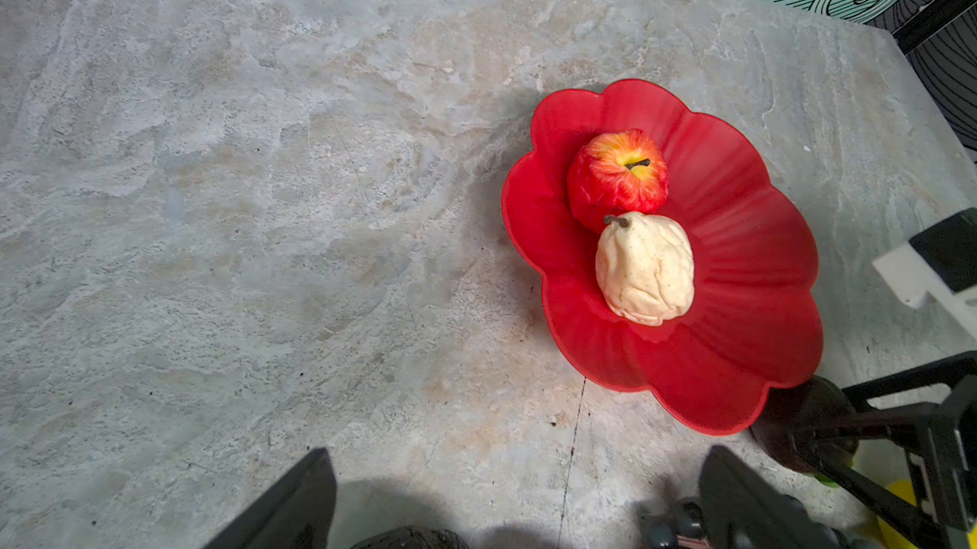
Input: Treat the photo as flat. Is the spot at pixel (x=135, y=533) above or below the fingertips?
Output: below
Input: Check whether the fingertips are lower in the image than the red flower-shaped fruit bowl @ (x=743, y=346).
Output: yes
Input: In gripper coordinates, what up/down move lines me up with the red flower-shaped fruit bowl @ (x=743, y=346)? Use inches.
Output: 4.5 down
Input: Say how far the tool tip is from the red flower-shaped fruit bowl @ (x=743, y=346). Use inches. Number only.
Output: 10.3
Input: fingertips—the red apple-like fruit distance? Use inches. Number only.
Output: 8.3
